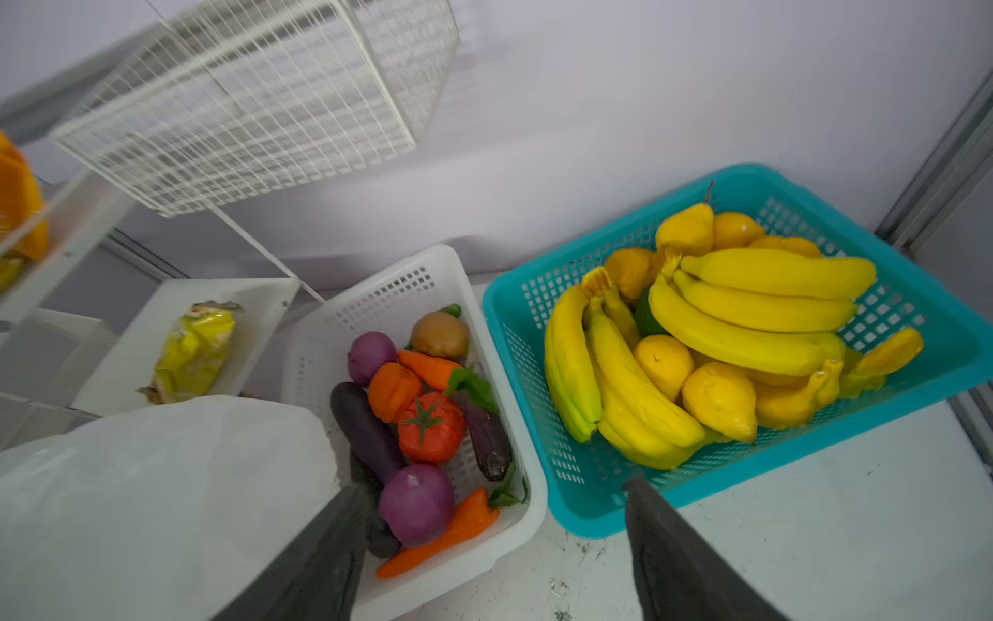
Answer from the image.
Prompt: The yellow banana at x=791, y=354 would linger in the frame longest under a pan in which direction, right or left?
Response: Right.

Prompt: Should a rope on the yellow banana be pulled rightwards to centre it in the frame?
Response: No.

